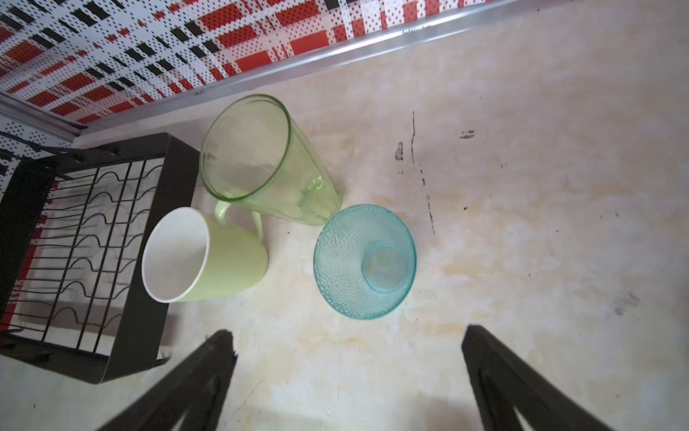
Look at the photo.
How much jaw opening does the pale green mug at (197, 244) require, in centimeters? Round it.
approximately 8 centimeters
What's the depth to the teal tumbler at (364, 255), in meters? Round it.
approximately 0.28 meters
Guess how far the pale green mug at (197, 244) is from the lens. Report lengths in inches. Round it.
approximately 11 inches
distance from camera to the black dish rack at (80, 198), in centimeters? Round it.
approximately 47 centimeters
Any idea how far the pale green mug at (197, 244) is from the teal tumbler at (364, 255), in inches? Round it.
approximately 7 inches
